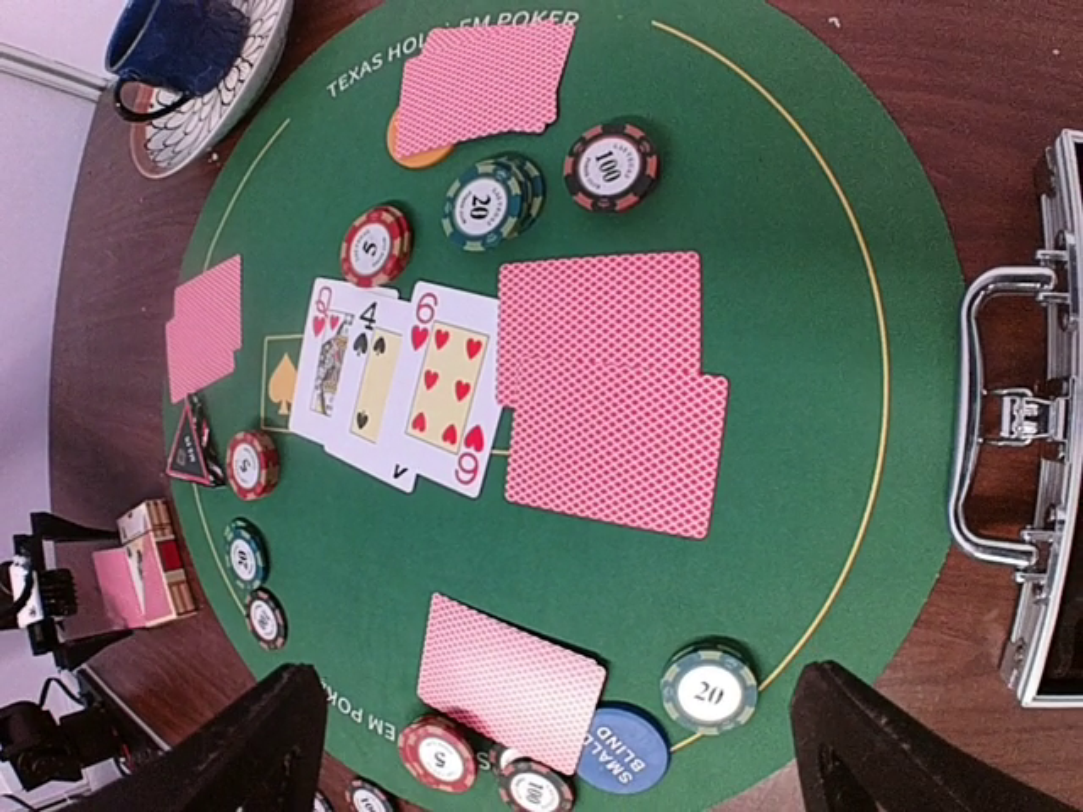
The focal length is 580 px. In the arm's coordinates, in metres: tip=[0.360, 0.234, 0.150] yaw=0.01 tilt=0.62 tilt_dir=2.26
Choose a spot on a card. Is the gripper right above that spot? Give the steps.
Card: pixel (445, 410)
Going straight down, the gripper lands at: (701, 557)
Offset right in the image ≈ -0.114 m
Offset up in the image ≈ 0.062 m
Image right, in the arm's axes = (cos(yaw), sin(yaw)) = (cos(0.01), sin(0.01)) = (1.000, 0.010)
Image up, in the arm's axes = (-sin(yaw), cos(yaw)) = (-0.010, 1.000)
Move = offset right · image right + offset up · image up = -0.114 · (1.000, 0.010) + 0.062 · (-0.010, 1.000) = (-0.115, 0.061) m
Target = tip + move = (0.360, 0.234) + (-0.115, 0.061) = (0.245, 0.295) m
Distance to move = √((-0.115)² + 0.061²) = 0.130 m
Lined up (within 0.02 m)? 0.130 ≥ 0.02, so no
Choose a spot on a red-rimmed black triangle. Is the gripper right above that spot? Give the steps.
Red-rimmed black triangle: pixel (193, 460)
Going straight down, the gripper lands at: (701, 557)
Offset right in the image ≈ -0.318 m
Offset up in the image ≈ 0.034 m
Image right, in the arm's axes = (cos(yaw), sin(yaw)) = (cos(0.01), sin(0.01)) = (1.000, 0.010)
Image up, in the arm's axes = (-sin(yaw), cos(yaw)) = (-0.010, 1.000)
Move = offset right · image right + offset up · image up = -0.318 · (1.000, 0.010) + 0.034 · (-0.010, 1.000) = (-0.318, 0.031) m
Target = tip + move = (0.360, 0.234) + (-0.318, 0.031) = (0.042, 0.265) m
Distance to move = √((-0.318)² + 0.031²) = 0.320 m
Lined up (within 0.02 m)? 0.320 ≥ 0.02, so no
